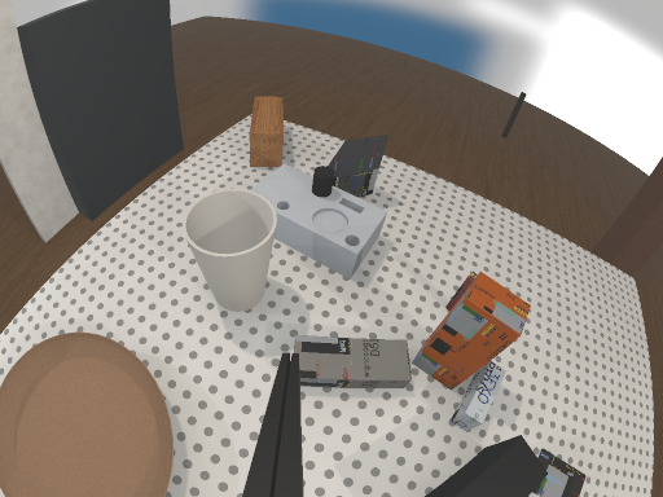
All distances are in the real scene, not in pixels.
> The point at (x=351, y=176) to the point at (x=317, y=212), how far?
9 centimetres.
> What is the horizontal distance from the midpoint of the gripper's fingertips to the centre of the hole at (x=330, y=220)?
25 centimetres.
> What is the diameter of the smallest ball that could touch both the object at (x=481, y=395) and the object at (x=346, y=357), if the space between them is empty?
6 centimetres.
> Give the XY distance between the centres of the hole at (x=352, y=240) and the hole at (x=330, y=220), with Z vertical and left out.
4 centimetres.
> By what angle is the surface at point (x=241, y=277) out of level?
83 deg.
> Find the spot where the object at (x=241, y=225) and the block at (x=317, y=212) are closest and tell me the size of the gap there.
5 centimetres.
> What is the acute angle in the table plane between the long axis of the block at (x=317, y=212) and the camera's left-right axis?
30 deg.
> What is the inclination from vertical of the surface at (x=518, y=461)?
90 deg.
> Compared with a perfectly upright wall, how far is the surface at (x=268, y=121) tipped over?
90 deg.
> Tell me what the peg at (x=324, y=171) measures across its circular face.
3 centimetres.
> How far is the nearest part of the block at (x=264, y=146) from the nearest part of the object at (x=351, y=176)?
7 centimetres.
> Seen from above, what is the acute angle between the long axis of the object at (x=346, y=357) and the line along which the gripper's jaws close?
1 deg.
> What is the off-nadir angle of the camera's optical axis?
41 deg.
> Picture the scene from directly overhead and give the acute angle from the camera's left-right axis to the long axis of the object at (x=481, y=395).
52 deg.
